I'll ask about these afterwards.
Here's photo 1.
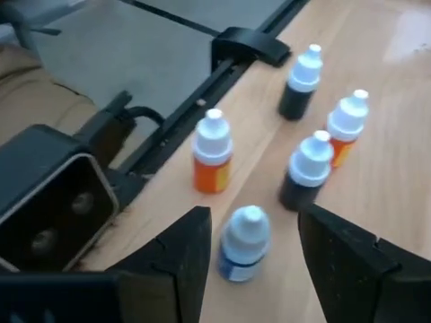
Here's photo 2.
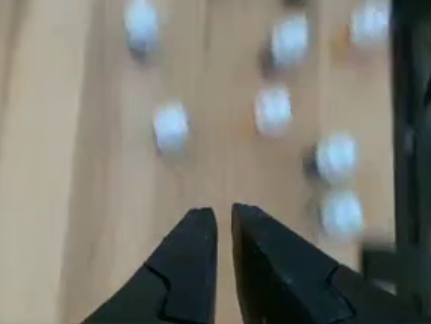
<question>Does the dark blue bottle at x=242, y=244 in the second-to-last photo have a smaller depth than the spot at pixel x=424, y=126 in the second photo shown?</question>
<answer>Yes.</answer>
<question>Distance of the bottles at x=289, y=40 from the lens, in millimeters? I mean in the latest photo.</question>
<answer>252 millimetres.</answer>
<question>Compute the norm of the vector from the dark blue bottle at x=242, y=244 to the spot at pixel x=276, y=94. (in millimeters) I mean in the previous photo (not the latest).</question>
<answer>134 millimetres.</answer>
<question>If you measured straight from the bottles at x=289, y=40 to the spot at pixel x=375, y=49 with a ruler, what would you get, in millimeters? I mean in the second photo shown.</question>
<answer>74 millimetres.</answer>
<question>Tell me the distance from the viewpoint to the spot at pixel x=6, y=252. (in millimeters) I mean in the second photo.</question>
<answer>258 millimetres.</answer>
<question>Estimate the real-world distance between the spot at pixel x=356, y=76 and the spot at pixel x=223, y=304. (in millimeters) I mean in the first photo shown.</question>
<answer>196 millimetres.</answer>
